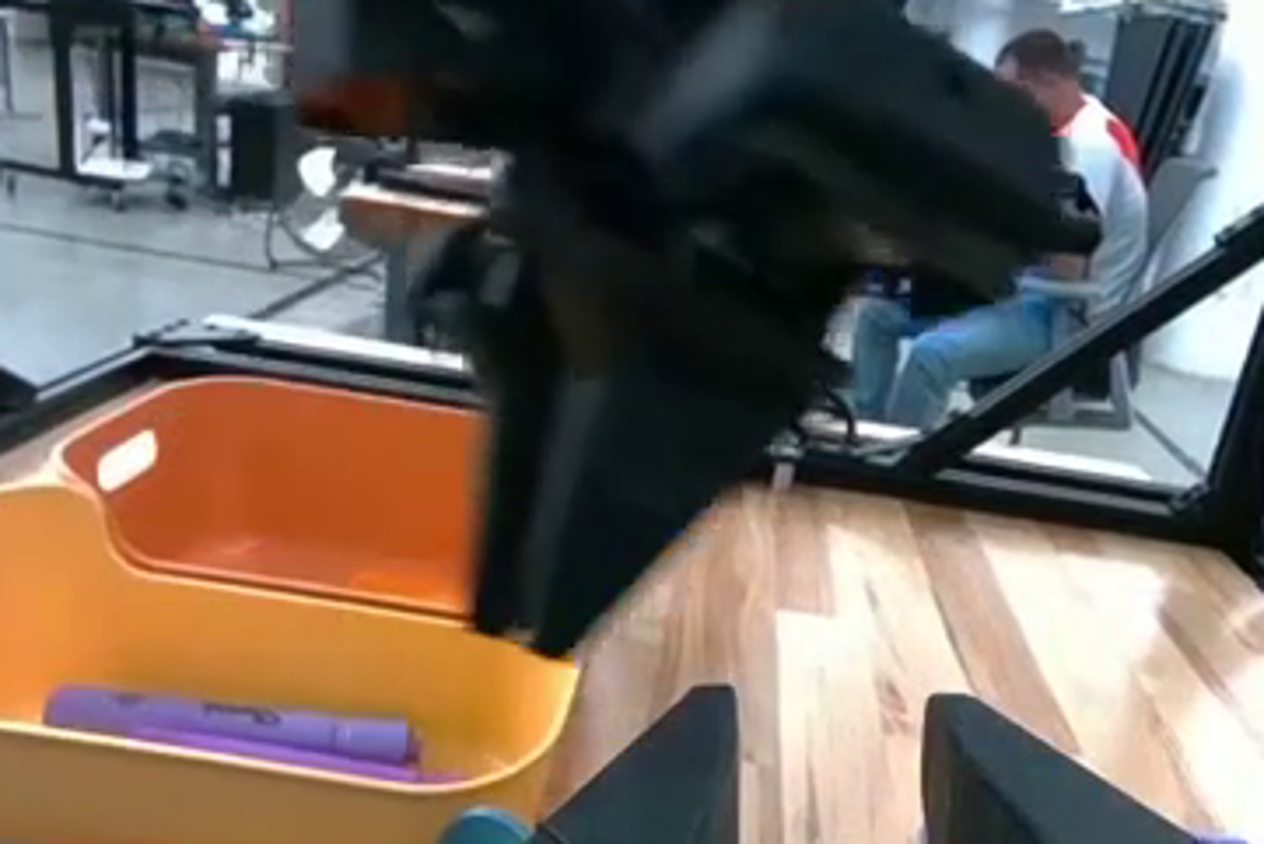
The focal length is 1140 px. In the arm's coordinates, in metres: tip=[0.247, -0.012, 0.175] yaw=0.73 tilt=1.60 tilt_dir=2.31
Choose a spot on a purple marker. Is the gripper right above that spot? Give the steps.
Purple marker: at (208, 719)
Where the gripper would land: below the image
Gap right in the image: about -0.164 m
Gap up in the image: about 0.226 m
Image right, in the arm's axes = (cos(yaw), sin(yaw)) = (cos(0.73), sin(0.73)) = (0.745, 0.667)
Image up, in the arm's axes = (-sin(yaw), cos(yaw)) = (-0.667, 0.745)
Move = gap right * image right + gap up * image up = -0.164 * (0.745, 0.667) + 0.226 * (-0.667, 0.745) = (-0.273, 0.059) m
New position = tip + move = (0.247, -0.012) + (-0.273, 0.059) = (-0.026, 0.047) m
Distance to move = sqrt((-0.273)^2 + 0.059^2) = 0.279 m
Lined up (within 0.02 m)? 0.279 >= 0.02, so no
